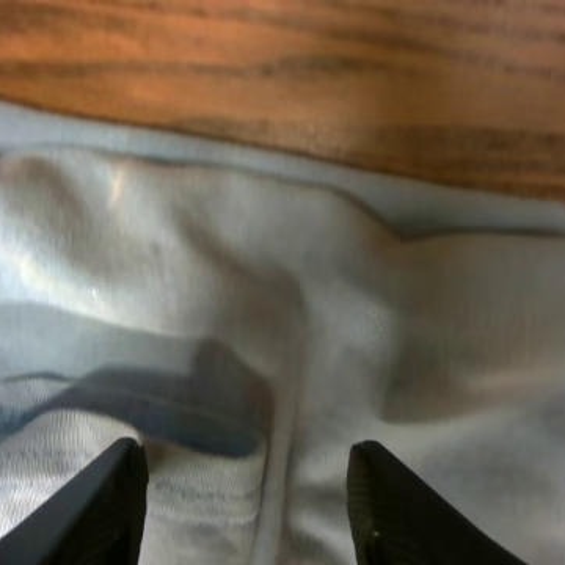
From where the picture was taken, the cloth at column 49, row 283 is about 0.120 m away.
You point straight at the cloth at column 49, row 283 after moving 0.046 m to the left and 0.021 m up.
